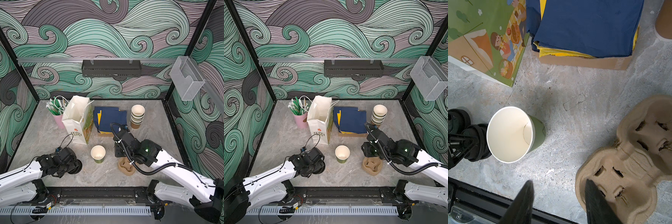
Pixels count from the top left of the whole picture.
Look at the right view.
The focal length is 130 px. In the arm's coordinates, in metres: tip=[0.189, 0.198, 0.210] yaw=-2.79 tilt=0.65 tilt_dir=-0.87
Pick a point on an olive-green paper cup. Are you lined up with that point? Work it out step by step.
Olive-green paper cup: at (510, 133)
Going straight down, the gripper lands at: (580, 150)
Gap right in the image ≈ -0.143 m
Gap up in the image ≈ 0.035 m
Image right, in the arm's axes = (cos(yaw), sin(yaw)) = (cos(-2.79), sin(-2.79)) = (-0.939, -0.344)
Image up, in the arm's axes = (-sin(yaw), cos(yaw)) = (0.344, -0.939)
Move = gap right × image right + gap up × image up = -0.143 × (-0.939, -0.344) + 0.035 × (0.344, -0.939) = (0.146, 0.016) m
New position = tip + move = (0.189, 0.198) + (0.146, 0.016) = (0.335, 0.214) m
Distance to move = √(0.146² + 0.016²) = 0.147 m
Lined up (within 0.02 m)? 0.147 ≥ 0.02, so no
